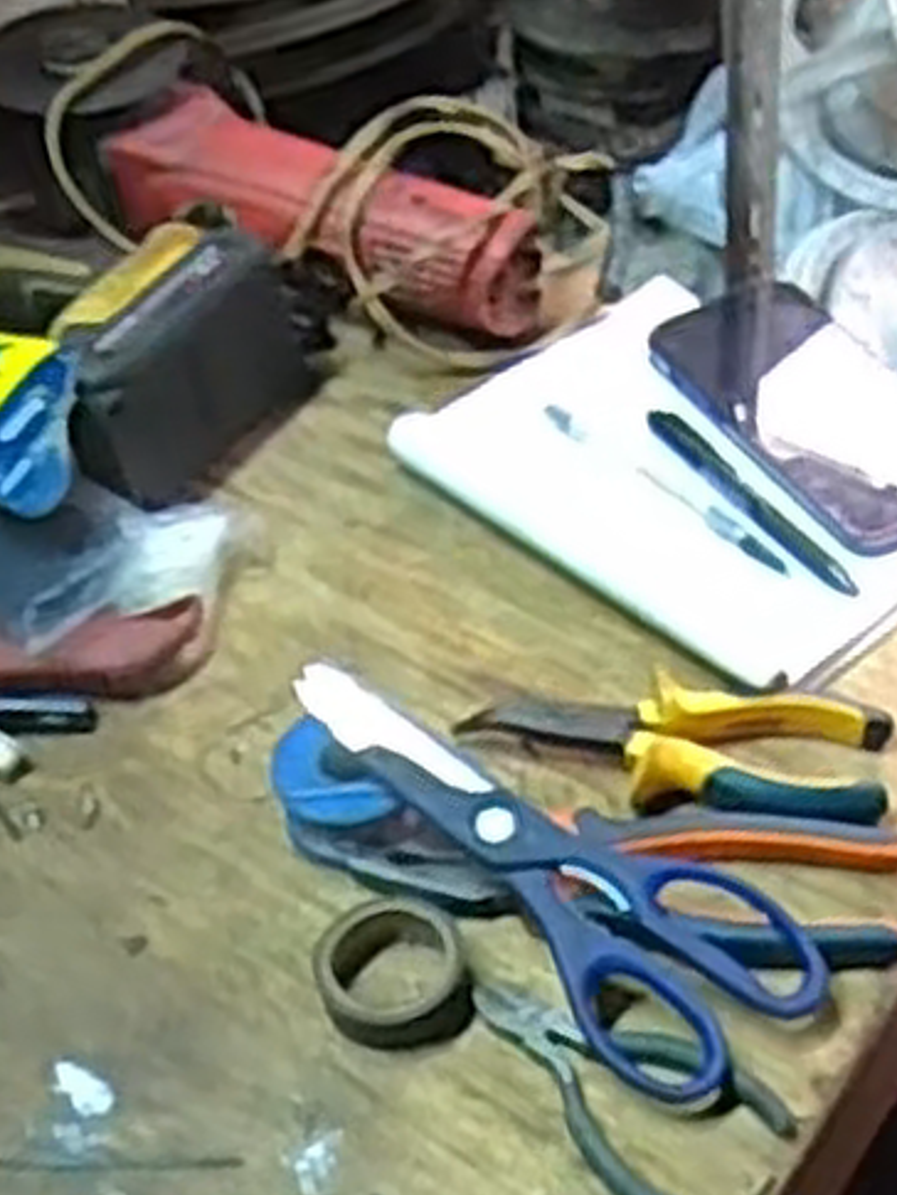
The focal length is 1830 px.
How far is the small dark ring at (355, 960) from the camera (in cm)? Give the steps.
Edges: (312, 974), (475, 974)
Real size across the line of sight ~ 5.5 cm
Apparent size = 475 - 312 = 163 px
Distance from the camera = focal length * real size / apparent size = 1830 * 5.5 / 163 = 61.7 cm
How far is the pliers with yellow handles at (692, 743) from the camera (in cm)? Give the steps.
Edges: (455, 723), (887, 746)
Real size across the line of sight ~ 16.0 cm
Apparent size = sqrt((887 - 455)**2 + (746 - 723)**2) = 433 px
Distance from the camera = focal length * real size / apparent size = 1830 * 16.0 / 433 = 67.6 cm
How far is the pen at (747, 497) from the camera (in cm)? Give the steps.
Edges: (651, 411), (854, 596)
Real size across the line of sight ~ 11.4 cm
Apparent size = sqrt((854 - 651)**2 + (596 - 411)**2) = 275 px
Distance from the camera = focal length * real size / apparent size = 1830 * 11.4 / 275 = 75.9 cm
